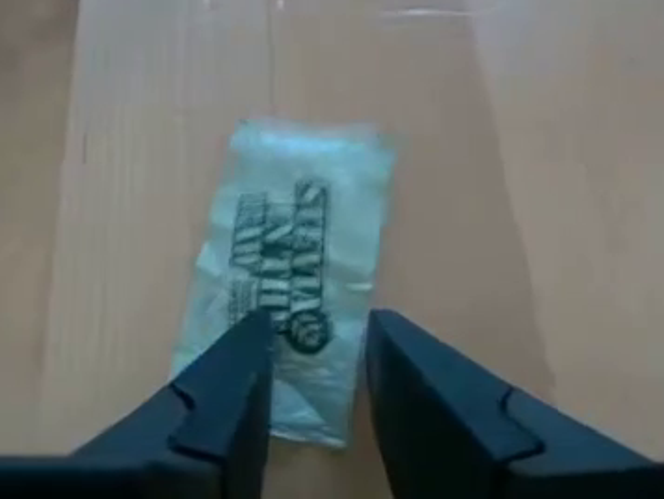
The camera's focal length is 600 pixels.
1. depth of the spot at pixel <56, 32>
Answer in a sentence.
Its depth is about 14 centimeters.
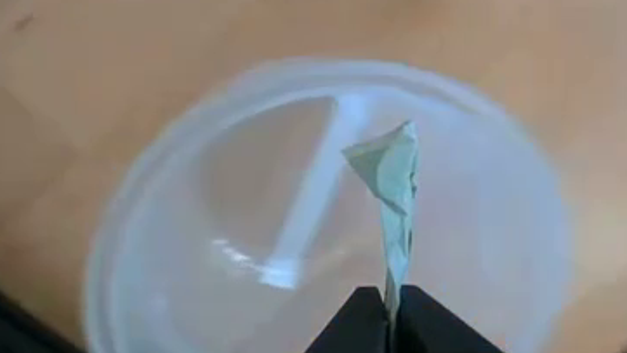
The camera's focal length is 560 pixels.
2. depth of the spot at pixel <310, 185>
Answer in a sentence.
Its depth is about 20 centimeters.
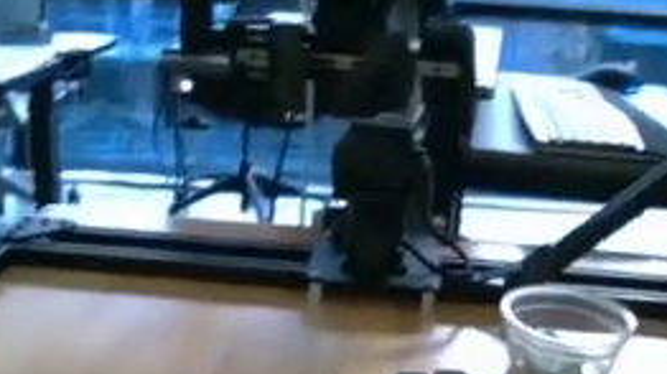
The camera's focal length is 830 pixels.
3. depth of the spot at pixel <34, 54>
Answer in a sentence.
Its depth is about 229 centimeters.
